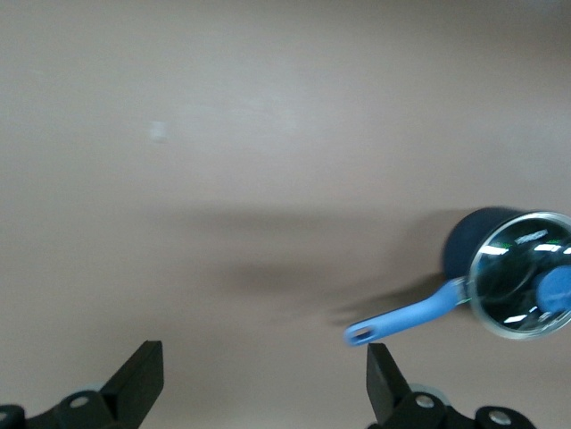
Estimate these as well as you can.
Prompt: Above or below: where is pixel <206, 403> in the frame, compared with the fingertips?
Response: Below.

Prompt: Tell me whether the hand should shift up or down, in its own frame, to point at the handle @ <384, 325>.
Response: Down.

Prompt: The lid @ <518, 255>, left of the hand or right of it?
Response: Right.

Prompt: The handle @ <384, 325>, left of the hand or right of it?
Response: Right.

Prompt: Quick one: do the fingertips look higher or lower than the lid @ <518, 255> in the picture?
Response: Lower.

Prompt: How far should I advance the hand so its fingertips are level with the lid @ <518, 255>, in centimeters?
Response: 26.7 cm.

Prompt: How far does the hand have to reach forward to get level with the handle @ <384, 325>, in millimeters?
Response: 262 mm.

